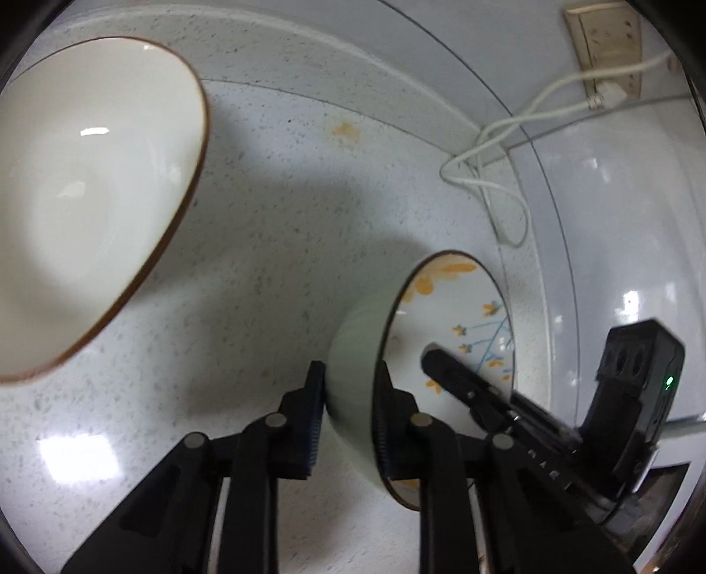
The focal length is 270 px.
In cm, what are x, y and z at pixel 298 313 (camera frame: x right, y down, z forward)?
(-2.9, 0.9, 15.3)

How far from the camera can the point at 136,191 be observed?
95mm

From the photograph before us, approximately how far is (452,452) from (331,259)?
132mm

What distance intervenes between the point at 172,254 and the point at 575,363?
40.7cm

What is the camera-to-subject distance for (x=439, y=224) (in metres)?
0.249

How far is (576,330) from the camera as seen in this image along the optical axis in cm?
24.2

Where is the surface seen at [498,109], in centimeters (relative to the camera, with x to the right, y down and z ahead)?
(16.5, -20.9, 21.1)

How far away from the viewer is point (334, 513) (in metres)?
0.144

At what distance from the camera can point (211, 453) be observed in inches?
2.61

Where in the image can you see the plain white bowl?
(88, 198)

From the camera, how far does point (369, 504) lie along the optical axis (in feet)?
0.532

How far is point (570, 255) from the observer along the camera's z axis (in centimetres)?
23.9

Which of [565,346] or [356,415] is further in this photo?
[565,346]

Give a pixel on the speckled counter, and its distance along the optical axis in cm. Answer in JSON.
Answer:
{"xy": [274, 247], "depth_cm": 14.7}

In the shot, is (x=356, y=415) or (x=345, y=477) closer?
(x=356, y=415)

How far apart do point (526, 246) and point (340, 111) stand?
10.54 inches

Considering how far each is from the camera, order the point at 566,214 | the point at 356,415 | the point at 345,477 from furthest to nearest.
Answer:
the point at 566,214, the point at 345,477, the point at 356,415

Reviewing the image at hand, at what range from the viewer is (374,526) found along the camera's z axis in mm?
161

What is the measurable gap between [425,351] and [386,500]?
0.129 meters
